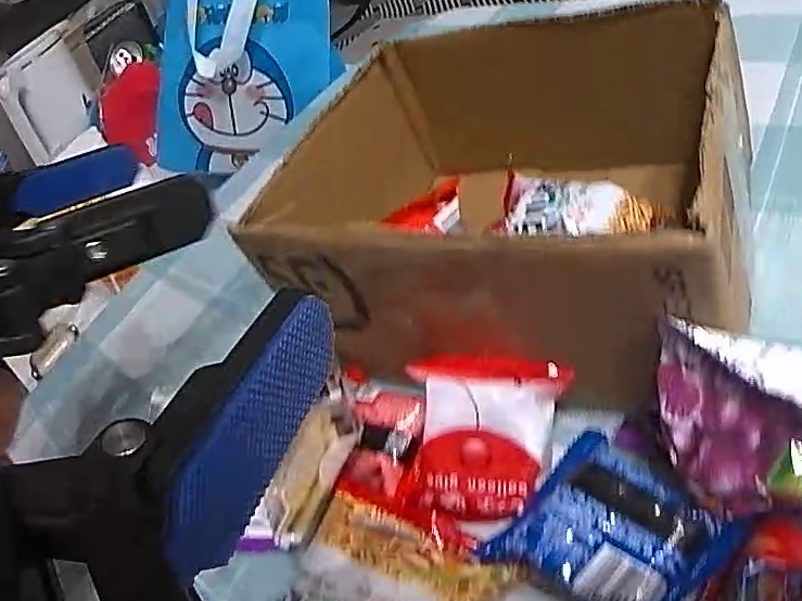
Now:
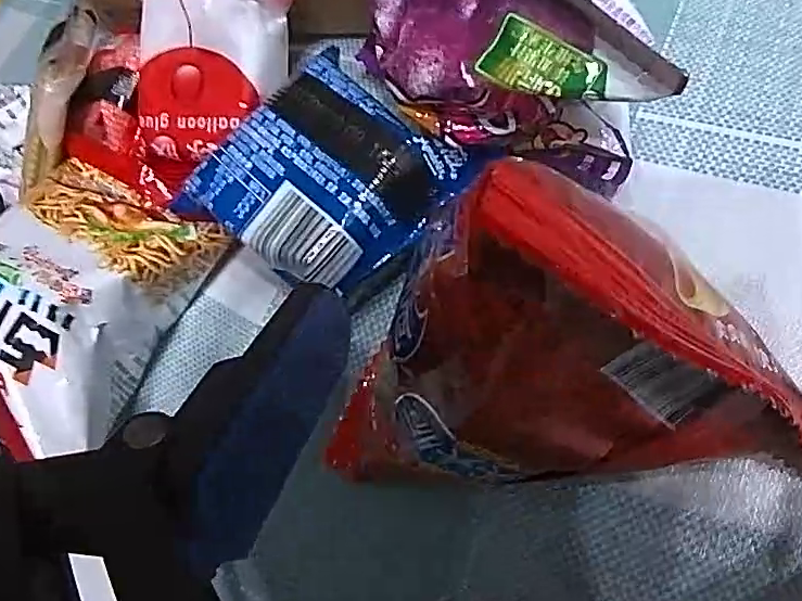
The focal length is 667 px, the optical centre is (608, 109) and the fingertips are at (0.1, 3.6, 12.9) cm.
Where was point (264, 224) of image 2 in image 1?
[593, 577]
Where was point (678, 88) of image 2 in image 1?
out of view
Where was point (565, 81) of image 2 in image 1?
out of view
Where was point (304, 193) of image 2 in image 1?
[624, 556]
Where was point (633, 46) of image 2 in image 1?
out of view
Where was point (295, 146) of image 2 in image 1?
[608, 521]
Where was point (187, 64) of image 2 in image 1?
[474, 440]
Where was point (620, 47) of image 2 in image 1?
out of view
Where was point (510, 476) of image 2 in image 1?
out of view
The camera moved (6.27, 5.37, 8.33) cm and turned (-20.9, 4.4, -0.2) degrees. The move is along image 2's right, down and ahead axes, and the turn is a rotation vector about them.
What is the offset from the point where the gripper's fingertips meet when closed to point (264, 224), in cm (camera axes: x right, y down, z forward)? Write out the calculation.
Same point in image 1: (593, 577)
Lens distortion: too large to triangulate
Depth ~ 14.8 cm
Right of the camera ~ -8.6 cm
Down from the camera ~ 2.8 cm
From the fingertips = (right, down, depth) - fingertips = (-8.6, 2.8, 14.8) - (0.1, 3.6, 12.9) = (-8.7, -0.8, 1.9) cm
If I closed now, would that point be between the fingertips? no
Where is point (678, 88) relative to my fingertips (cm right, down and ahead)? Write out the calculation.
Same point in image 1: out of view, so can't triangulate
Depth ~ 13.2 cm
Right of the camera = (x - centre x) * depth / focal length = (678 - 608) * 13.2 / 667 = 1.4 cm
Down from the camera = (y - centre y) * depth / focal length = (88 - 109) * 13.2 / 667 = -0.4 cm
From the fingertips = (right, down, depth) - fingertips = (1.4, -0.4, 13.2) - (0.1, 3.6, 12.9) = (1.3, -4.0, 0.3) cm
If I closed now, would that point be between the fingertips? no
